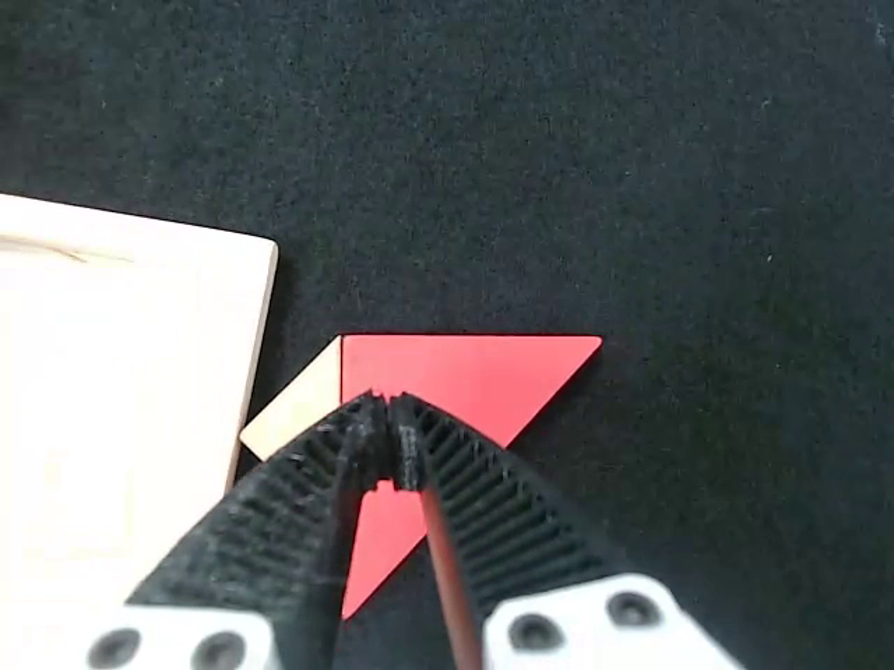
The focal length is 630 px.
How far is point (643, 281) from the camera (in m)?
0.178
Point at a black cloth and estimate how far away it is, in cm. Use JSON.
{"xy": [657, 175], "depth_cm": 18.3}
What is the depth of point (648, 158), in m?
0.183
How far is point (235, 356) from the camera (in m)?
0.162
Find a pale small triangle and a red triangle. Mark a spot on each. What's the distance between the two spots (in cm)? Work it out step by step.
Pale small triangle: pixel (312, 394), depth ≈ 16.2 cm
Red triangle: pixel (492, 380), depth ≈ 16.6 cm
Offset in the image plane ≈ 4.7 cm
Depth offset = 16.6 - 16.2 = 0.4 cm
Total distance = √(offset in the image plane² + depth offset²) = √(4.7² + 0.4²) = 4.7 cm
